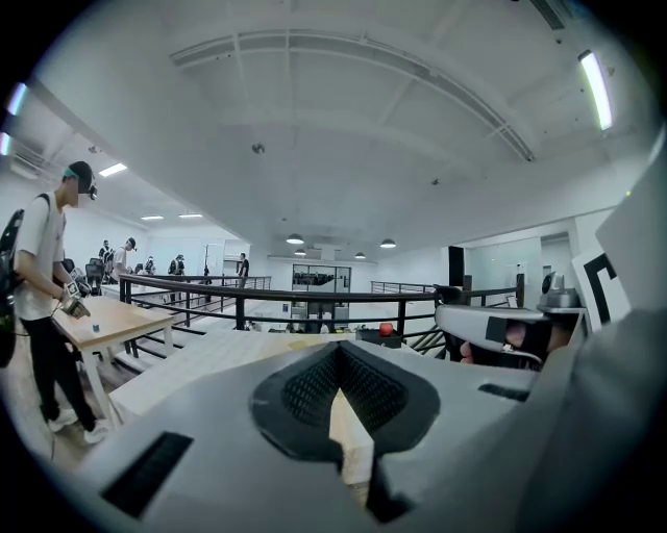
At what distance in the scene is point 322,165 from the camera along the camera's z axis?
2.927m

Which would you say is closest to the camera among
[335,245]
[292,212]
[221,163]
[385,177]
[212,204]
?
[221,163]

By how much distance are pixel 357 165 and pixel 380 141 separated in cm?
70.6

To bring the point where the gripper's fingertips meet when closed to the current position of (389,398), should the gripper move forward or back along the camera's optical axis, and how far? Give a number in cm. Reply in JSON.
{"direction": "back", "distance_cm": 5.1}

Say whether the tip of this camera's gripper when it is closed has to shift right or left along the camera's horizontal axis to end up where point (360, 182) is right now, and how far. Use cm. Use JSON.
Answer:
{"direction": "right", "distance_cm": 57.2}

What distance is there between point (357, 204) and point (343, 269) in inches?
151.97

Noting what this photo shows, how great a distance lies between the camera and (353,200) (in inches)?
160.16

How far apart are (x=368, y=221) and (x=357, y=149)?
2.726 metres

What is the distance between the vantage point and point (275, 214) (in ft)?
15.313

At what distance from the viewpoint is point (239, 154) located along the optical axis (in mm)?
2370

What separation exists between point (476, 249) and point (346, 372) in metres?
6.496

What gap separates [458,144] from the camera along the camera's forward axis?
196.8 centimetres

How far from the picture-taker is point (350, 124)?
205.5 cm

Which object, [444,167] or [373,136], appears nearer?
[373,136]

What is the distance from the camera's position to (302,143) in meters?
2.391

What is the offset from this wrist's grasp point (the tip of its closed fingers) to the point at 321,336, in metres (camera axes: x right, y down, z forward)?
(-0.099, 0.428, 0.876)

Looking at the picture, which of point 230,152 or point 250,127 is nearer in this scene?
point 250,127

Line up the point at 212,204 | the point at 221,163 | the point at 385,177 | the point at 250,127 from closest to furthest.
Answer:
the point at 250,127
the point at 221,163
the point at 212,204
the point at 385,177

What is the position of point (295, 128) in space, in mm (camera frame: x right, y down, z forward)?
(-657, -2253, 2088)

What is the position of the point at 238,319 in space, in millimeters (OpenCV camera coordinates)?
(-778, 441, 1110)

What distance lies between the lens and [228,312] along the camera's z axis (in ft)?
11.073

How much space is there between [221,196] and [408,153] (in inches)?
146.69

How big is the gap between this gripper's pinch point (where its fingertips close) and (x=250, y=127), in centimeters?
323.8

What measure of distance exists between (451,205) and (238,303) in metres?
4.848

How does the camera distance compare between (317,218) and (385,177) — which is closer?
(385,177)

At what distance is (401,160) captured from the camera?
266.6 cm

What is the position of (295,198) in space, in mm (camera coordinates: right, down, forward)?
(-1069, -1782, 3988)
